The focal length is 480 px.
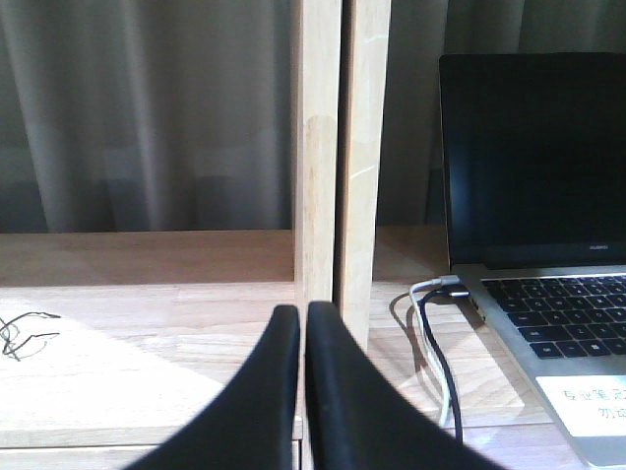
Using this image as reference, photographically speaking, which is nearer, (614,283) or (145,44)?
(614,283)

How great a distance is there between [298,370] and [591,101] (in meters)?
0.53

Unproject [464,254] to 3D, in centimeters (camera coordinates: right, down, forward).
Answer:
(15.1, 2.0, 49.4)

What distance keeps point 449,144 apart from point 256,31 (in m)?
0.27

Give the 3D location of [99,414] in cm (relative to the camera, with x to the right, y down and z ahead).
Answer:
(-14.2, 11.9, 32.9)

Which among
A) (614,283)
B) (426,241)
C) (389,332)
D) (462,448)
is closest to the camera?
(462,448)

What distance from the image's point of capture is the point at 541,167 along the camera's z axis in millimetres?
502

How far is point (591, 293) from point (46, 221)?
0.63 meters

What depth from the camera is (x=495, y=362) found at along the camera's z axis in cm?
38.3

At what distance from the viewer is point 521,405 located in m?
0.34

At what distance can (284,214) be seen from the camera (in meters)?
0.67

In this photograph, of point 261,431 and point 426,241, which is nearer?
point 261,431

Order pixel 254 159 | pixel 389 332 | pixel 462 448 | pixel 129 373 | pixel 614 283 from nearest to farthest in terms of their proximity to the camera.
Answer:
pixel 462 448
pixel 129 373
pixel 389 332
pixel 614 283
pixel 254 159

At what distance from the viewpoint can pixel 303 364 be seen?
0.367 ft

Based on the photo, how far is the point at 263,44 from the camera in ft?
1.94

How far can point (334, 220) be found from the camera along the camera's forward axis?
27.1cm

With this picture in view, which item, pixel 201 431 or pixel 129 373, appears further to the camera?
pixel 129 373

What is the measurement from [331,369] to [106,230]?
0.63 m

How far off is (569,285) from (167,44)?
50.9 cm

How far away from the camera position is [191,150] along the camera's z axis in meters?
0.63

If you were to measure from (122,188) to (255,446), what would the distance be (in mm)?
633

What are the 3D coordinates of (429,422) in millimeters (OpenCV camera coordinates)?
(17, 27, 73)

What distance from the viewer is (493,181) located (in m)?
0.50
